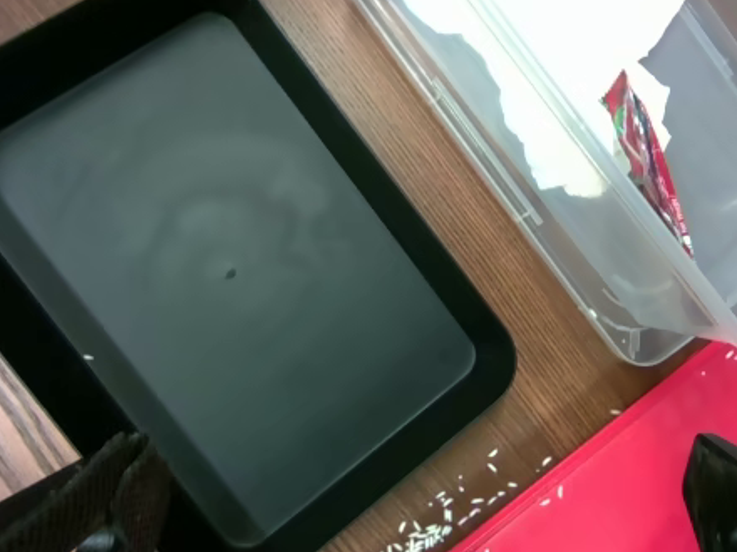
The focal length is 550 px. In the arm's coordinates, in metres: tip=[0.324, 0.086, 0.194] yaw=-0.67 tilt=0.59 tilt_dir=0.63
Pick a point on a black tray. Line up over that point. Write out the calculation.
Black tray: at (225, 270)
Going straight down, the gripper lands at: (356, 372)
Error right in the picture ≈ -0.071 m
Error up in the picture ≈ 0.053 m
Picture right, in the arm's axes = (cos(yaw), sin(yaw)) = (cos(-0.67), sin(-0.67)) = (0.784, -0.621)
Picture up, in the arm's axes = (-sin(yaw), cos(yaw)) = (0.621, 0.784)
Move = error right × picture right + error up × picture up = -0.071 × (0.784, -0.621) + 0.053 × (0.621, 0.784) = (-0.023, 0.086) m
Target = tip + move = (0.324, 0.086) + (-0.023, 0.086) = (0.301, 0.172) m
Distance to move = √((-0.023)² + 0.086²) = 0.089 m
Lined up already (within 0.02 m)? 0.089 ≥ 0.02, so no
